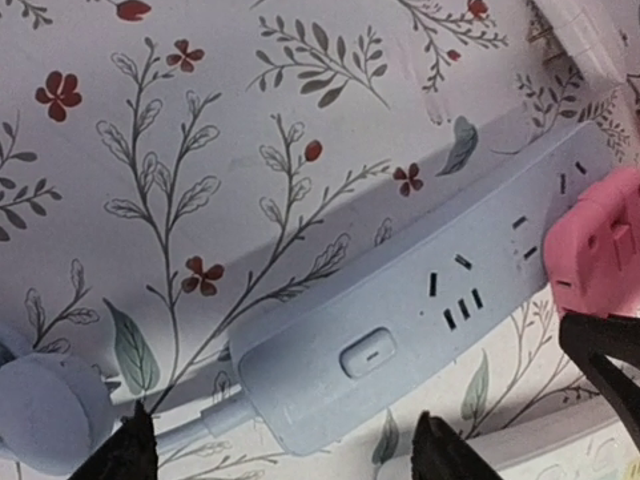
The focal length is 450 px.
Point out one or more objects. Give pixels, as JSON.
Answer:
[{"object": "cord coil", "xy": [8, 396]}]

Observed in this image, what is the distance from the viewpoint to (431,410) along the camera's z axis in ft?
0.586

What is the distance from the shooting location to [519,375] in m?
0.192

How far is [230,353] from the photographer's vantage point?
0.450 feet

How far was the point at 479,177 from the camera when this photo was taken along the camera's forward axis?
7.02 inches

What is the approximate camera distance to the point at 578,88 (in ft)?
0.643

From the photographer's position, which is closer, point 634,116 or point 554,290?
point 554,290

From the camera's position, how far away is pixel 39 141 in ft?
0.420

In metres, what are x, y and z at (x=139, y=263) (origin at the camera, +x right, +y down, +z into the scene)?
(-0.059, 0.008, 0.141)

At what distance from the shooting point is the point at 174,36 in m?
0.139

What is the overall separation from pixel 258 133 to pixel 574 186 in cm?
12.4

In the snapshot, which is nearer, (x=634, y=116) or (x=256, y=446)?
(x=256, y=446)

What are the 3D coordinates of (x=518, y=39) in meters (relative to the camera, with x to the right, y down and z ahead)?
(0.094, -0.091, 0.183)

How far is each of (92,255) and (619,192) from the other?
192mm

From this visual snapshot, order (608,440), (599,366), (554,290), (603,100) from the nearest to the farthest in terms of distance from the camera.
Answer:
(599,366) → (554,290) → (608,440) → (603,100)

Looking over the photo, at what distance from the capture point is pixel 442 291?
144 mm

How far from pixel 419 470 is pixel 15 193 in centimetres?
14.5
